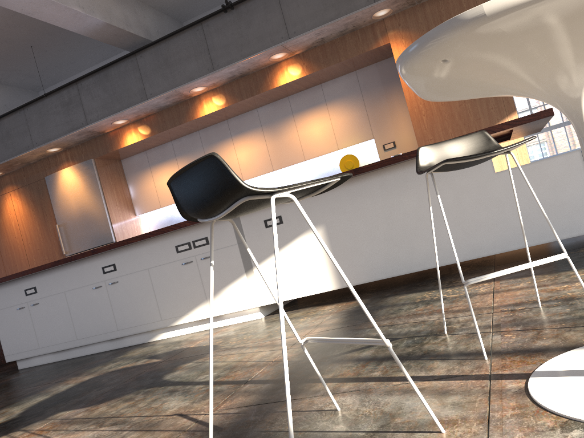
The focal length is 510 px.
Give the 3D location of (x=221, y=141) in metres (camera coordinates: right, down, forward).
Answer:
(-1.31, -1.26, 7.18)

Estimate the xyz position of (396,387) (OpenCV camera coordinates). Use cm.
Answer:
(29, 54, 174)

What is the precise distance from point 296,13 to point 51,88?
4.83 meters

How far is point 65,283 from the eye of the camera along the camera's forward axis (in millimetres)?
4907

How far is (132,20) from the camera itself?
20.1 ft

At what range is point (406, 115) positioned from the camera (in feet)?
20.6

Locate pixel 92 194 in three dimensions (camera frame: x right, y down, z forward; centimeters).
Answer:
(-319, -52, 729)

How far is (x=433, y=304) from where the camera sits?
293 cm

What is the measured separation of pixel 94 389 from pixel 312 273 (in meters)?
1.74

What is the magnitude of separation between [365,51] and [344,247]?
9.65ft

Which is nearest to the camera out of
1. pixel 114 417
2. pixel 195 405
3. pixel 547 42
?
pixel 547 42

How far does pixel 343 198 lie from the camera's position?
153 inches

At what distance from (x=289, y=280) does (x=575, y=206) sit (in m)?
2.14

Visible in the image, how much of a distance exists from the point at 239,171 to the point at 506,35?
20.5ft

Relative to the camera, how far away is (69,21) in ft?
17.9

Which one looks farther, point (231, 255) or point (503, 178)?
point (231, 255)

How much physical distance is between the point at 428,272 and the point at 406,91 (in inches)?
93.6

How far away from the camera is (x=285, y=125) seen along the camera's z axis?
6824 mm

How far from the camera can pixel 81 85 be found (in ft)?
21.8

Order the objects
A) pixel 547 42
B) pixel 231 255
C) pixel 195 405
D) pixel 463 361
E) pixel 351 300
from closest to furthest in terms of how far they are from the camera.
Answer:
pixel 547 42
pixel 463 361
pixel 195 405
pixel 351 300
pixel 231 255

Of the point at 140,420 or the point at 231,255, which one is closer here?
the point at 140,420

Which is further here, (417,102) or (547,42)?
(417,102)

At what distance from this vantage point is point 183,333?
456 cm
